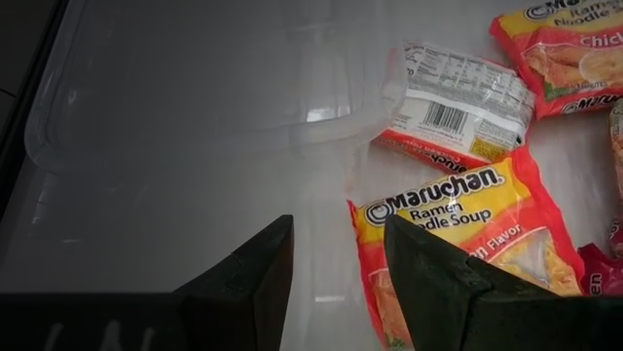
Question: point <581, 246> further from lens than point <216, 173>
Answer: No.

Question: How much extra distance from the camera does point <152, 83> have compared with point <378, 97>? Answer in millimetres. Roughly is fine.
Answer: Around 87 millimeters.

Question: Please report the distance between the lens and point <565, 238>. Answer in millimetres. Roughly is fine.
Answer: Around 198 millimeters.

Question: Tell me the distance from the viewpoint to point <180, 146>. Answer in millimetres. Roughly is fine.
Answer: Around 320 millimeters.

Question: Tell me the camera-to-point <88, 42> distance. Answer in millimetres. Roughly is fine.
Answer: Around 403 millimeters.

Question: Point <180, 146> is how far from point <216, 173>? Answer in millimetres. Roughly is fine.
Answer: Around 54 millimeters.

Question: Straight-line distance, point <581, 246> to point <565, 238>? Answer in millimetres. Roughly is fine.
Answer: Around 45 millimeters.

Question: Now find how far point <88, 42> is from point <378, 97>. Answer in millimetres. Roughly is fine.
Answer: Around 386 millimeters.

